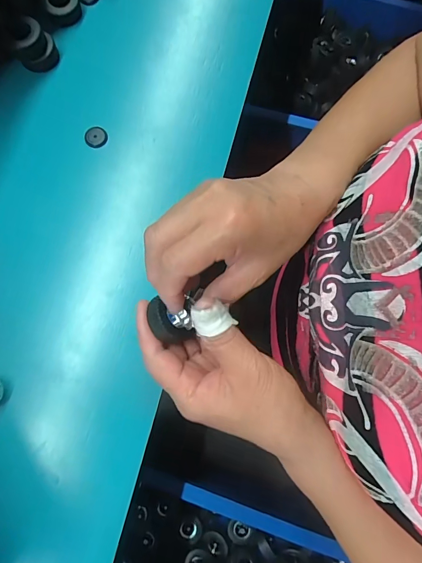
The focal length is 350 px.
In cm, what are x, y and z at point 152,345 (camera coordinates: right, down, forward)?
(-4.1, 4.4, 24.4)

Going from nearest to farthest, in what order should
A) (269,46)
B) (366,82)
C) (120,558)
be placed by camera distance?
(366,82)
(120,558)
(269,46)

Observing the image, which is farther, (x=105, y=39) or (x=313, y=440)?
(x=105, y=39)

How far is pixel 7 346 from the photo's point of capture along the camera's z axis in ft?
0.963

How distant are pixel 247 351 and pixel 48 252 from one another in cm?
20.8

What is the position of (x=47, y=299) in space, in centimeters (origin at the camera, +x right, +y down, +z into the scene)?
(-14.5, 1.5, 30.5)

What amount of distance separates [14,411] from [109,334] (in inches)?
3.89

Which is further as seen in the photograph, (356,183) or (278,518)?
(278,518)

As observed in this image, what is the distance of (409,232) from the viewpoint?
0.201m

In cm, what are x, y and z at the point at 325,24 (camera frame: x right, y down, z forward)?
(21.5, -48.9, 64.4)

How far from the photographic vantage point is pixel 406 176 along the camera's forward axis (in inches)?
8.22

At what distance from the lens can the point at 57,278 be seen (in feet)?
1.014

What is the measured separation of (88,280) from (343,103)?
0.266 m

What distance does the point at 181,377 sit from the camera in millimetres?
235

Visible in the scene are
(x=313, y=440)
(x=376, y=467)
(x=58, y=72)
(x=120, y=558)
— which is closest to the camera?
(x=376, y=467)

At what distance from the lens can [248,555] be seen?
0.474 m

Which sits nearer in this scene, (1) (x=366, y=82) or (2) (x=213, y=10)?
(1) (x=366, y=82)

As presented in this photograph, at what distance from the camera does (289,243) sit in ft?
0.725

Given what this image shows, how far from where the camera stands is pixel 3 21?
1.128 ft

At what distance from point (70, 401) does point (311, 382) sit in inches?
7.93

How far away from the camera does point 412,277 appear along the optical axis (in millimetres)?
198

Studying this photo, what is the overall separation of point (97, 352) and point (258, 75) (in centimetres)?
53.1

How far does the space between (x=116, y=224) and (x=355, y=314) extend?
0.211 meters
